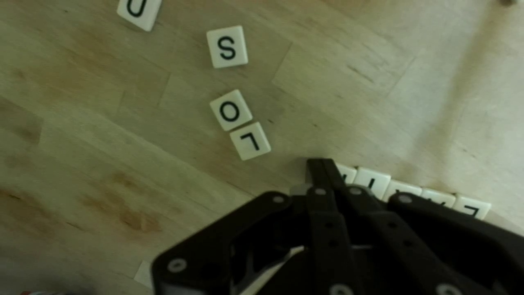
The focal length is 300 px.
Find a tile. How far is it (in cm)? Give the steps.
Location: (226, 41)
Opposite edges: (210, 50), (245, 44)
Size in the image = sqrt((245 - 210)^2 + (50 - 44)^2) = 36 px
Actual size ≈ 1.9 cm
Depth = focal length * actual size / size in the image = 300 * 1.9 / 36 = 15.8 cm
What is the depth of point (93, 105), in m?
0.183
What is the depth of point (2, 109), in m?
0.193
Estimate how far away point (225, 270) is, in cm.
8.6
